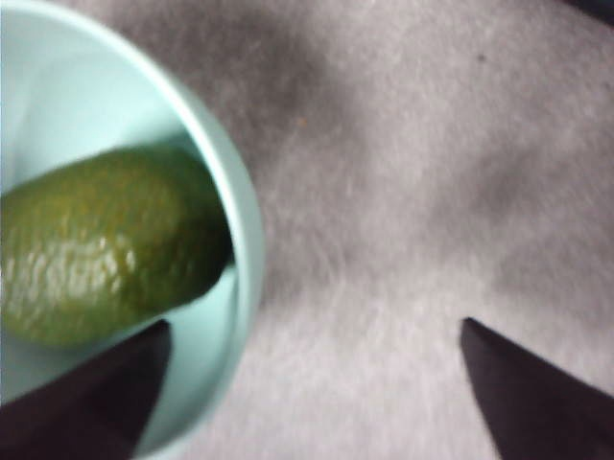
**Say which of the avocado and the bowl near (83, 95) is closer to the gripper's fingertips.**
The avocado.

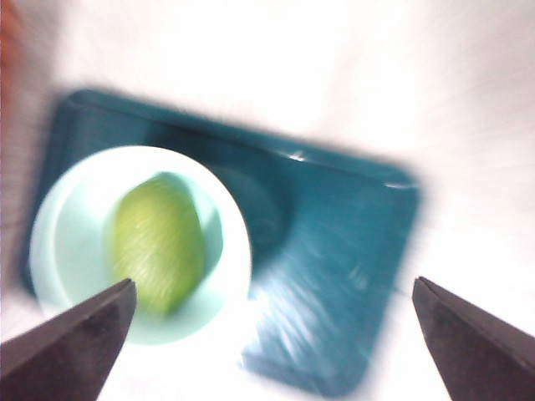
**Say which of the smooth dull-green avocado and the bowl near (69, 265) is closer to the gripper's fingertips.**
The smooth dull-green avocado.

